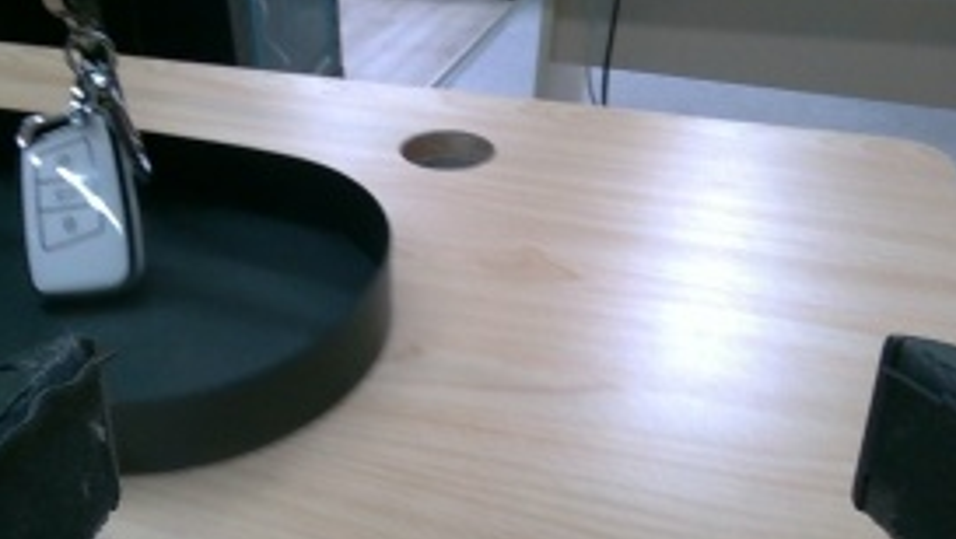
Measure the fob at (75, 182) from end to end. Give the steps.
True span ≈ 6.6 cm
Endpoints: (67, 116), (90, 293)
Span in the image = √((90 − 67)² + (293 − 116)²) = 178 px
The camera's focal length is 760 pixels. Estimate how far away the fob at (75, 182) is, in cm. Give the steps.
Distance from the camera = focal length × true span / span in the image = 760 × 6.6 / 178 = 28.2 cm
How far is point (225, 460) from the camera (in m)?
0.224
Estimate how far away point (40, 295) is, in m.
0.291
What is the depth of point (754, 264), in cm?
31.1
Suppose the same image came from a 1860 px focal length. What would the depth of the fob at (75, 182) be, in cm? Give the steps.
Distance from the camera = focal length × true span / span in the image = 1860 × 6.6 / 178 = 69.0 cm
